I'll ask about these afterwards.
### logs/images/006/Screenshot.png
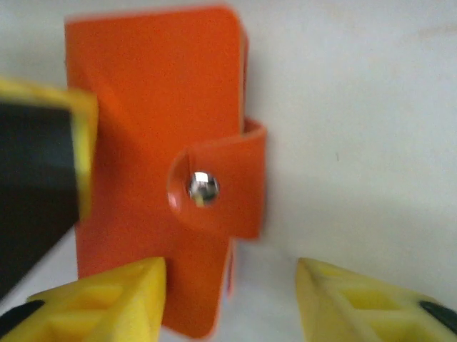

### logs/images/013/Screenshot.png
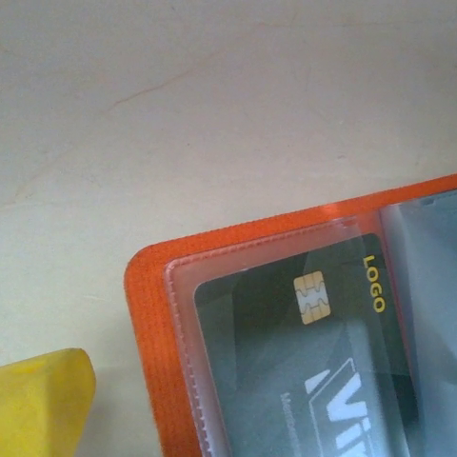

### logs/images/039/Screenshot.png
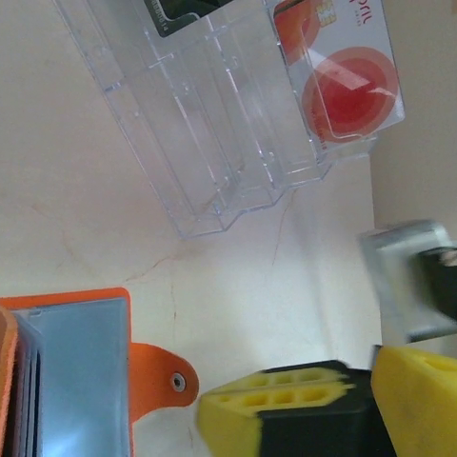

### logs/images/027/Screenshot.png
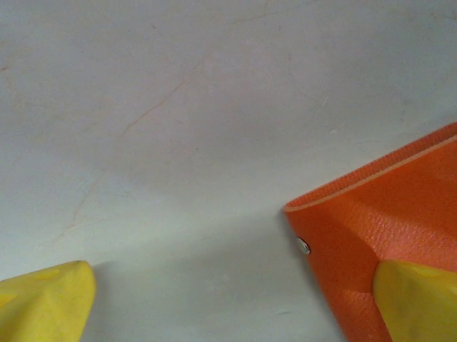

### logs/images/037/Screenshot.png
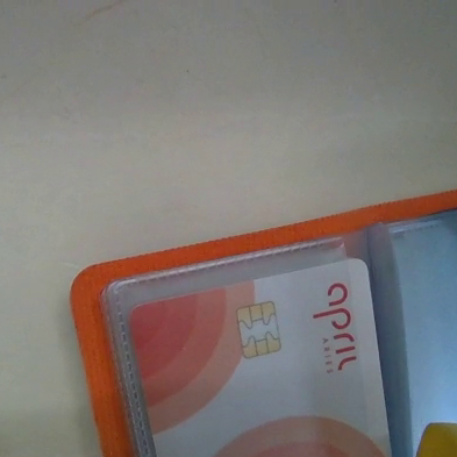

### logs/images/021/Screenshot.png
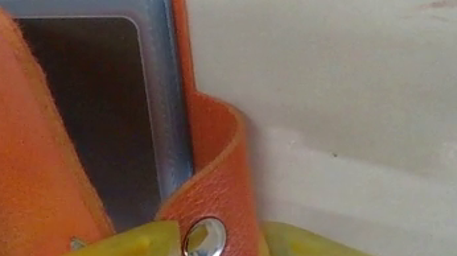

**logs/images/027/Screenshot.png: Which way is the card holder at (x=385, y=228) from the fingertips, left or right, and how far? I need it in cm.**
Right 4.7 cm.

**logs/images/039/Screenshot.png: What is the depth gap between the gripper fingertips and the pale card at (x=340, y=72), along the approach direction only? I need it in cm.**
16.2 cm.

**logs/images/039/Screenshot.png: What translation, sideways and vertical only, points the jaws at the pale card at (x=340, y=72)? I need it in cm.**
Right 9.0 cm, then up 6.0 cm.

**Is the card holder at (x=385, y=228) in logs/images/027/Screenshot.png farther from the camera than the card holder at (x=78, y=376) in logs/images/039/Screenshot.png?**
No.

